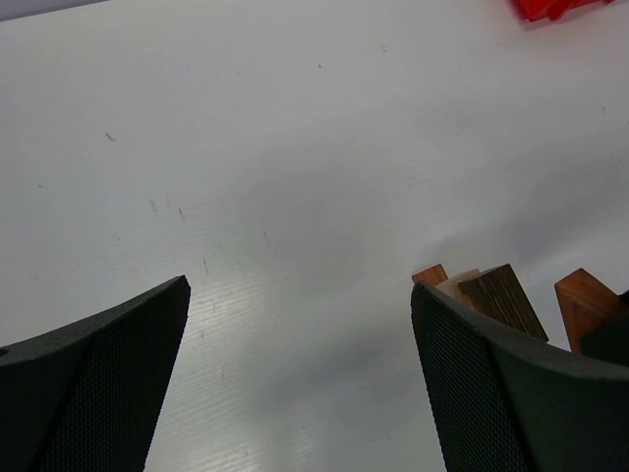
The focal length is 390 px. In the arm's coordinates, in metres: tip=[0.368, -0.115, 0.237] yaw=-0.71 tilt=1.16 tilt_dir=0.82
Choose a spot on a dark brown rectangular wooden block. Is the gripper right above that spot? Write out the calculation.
Dark brown rectangular wooden block: pixel (496, 295)
Where the gripper would land: (285, 320)
Gap right in the image ~ 0.146 m
Gap up in the image ~ 0.012 m
Image right, in the arm's axes = (cos(yaw), sin(yaw)) = (cos(-0.71), sin(-0.71)) = (0.758, -0.652)
Image up, in the arm's axes = (-sin(yaw), cos(yaw)) = (0.652, 0.758)
Move = gap right * image right + gap up * image up = 0.146 * (0.758, -0.652) + 0.012 * (0.652, 0.758) = (0.118, -0.086) m
Target = tip + move = (0.368, -0.115) + (0.118, -0.086) = (0.486, -0.201) m
Distance to move = sqrt(0.118**2 + (-0.086)**2) = 0.146 m
Lined up (within 0.02 m)? 0.146 >= 0.02, so no
